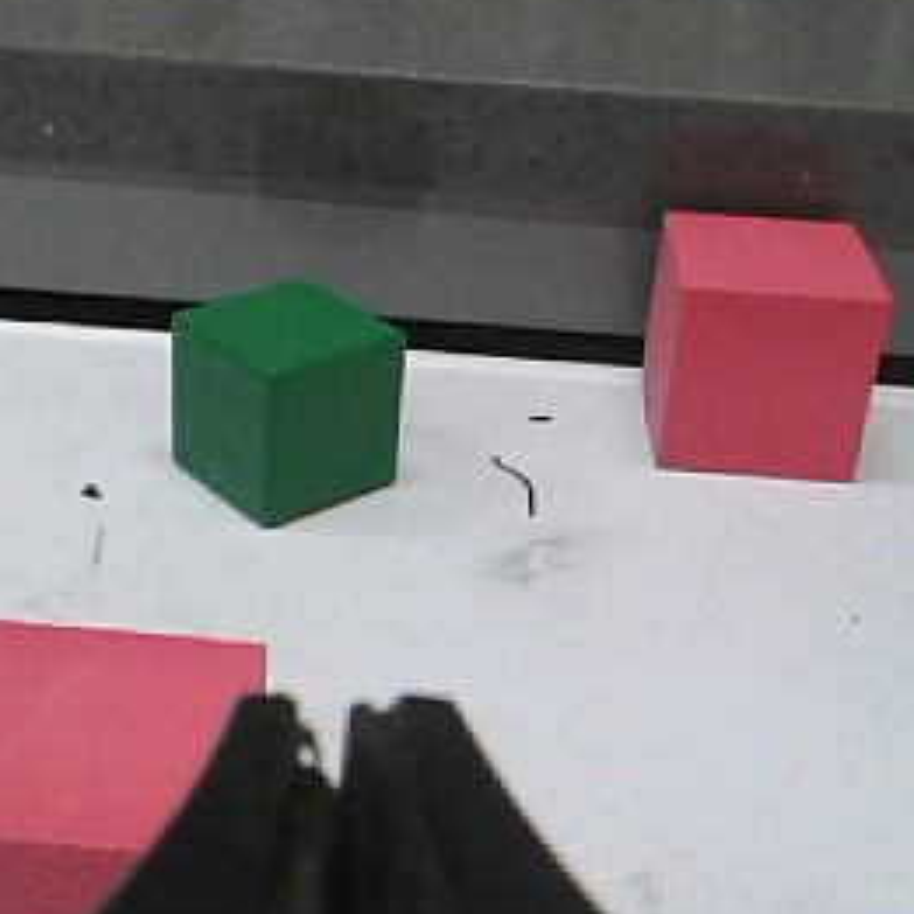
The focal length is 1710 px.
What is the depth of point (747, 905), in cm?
35.6
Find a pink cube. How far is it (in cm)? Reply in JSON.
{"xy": [768, 313], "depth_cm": 48.9}
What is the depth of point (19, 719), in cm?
30.2
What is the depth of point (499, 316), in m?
0.578
